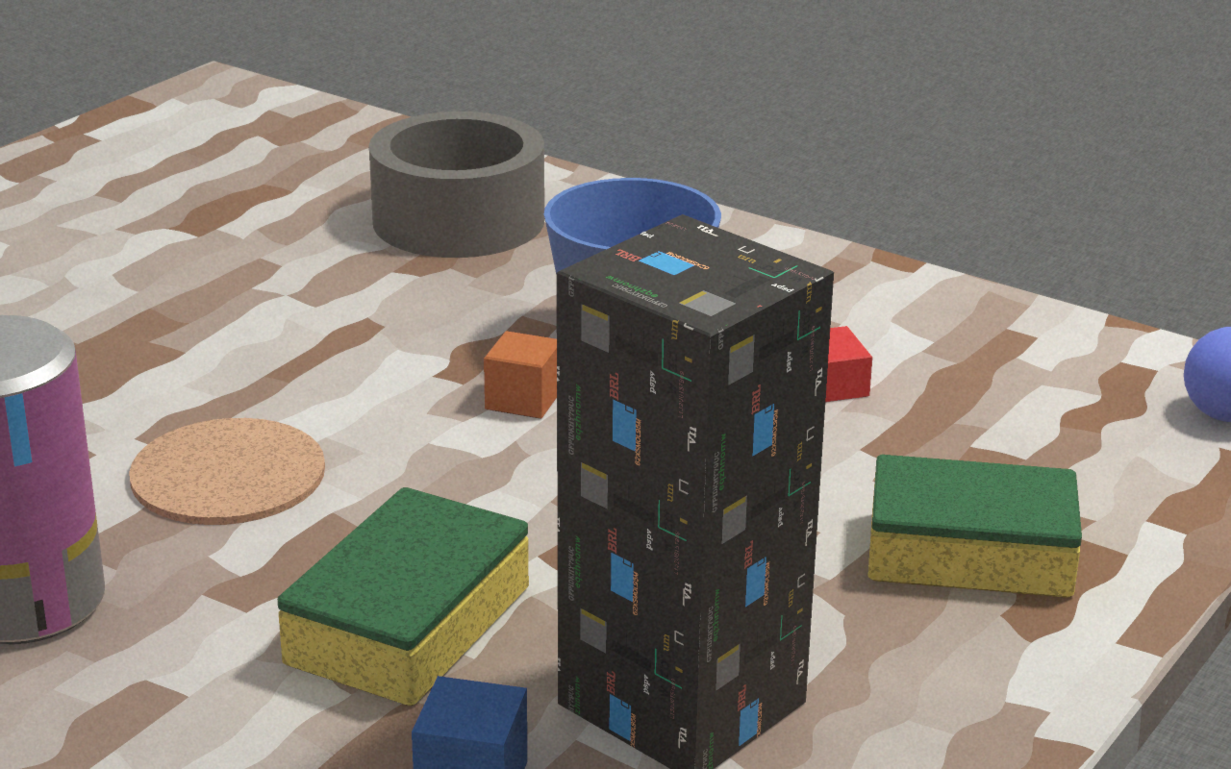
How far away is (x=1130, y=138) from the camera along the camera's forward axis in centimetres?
334.6

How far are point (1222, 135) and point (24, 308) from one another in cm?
257.1

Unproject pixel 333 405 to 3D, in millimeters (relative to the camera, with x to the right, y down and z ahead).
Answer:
(-139, 10, 1062)

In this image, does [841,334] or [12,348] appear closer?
[12,348]

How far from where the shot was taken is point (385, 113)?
4.585ft

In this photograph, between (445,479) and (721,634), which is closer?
(721,634)

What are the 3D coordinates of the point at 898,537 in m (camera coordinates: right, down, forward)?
(0.120, 0.065, 0.918)

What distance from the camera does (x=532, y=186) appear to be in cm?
121.7

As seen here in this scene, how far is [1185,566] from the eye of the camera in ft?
3.098

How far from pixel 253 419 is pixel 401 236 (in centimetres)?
20.7

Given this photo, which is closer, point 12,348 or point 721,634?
point 721,634

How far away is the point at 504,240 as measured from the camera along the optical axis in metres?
1.215

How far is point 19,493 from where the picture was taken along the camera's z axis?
0.849 metres

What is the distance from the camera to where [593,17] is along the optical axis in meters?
3.812

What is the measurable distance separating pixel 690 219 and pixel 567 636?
0.168 metres

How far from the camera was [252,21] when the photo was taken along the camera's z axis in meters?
3.776

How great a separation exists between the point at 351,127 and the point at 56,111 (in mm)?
2160
